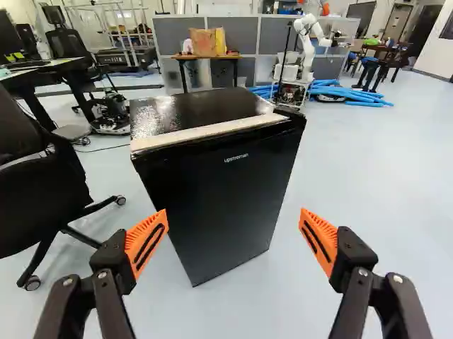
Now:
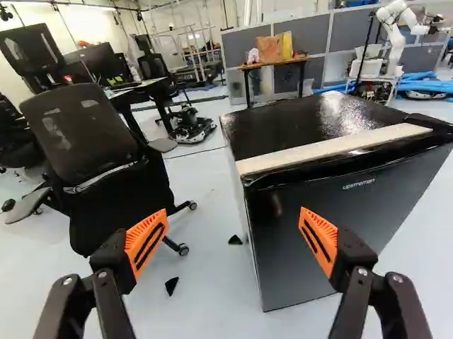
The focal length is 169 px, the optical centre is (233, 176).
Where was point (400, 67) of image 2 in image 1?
[312, 74]
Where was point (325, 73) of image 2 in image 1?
[257, 73]
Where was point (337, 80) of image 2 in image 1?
[266, 81]
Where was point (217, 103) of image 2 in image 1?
[153, 92]
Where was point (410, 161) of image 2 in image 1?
[271, 141]
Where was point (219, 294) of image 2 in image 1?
[150, 282]
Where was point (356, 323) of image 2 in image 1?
on the gripper
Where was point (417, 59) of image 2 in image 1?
[325, 68]
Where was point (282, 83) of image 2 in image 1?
[217, 78]
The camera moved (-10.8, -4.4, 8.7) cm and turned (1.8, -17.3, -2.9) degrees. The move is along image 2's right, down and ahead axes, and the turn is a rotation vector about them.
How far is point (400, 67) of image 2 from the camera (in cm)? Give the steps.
Same point in image 1: (312, 74)
Lens distortion: too large to triangulate
Depth by eye ≈ 198.6 cm
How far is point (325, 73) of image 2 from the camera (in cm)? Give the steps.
Same point in image 1: (257, 73)
Lens distortion: small
Without the rotation = (257, 73) rotated by (-1.8, 17.3, 2.9) degrees = (318, 73)
Disparity in x = 318 − 325 = -7 px, too small to triangulate
Depth by eye ≈ 280.2 cm
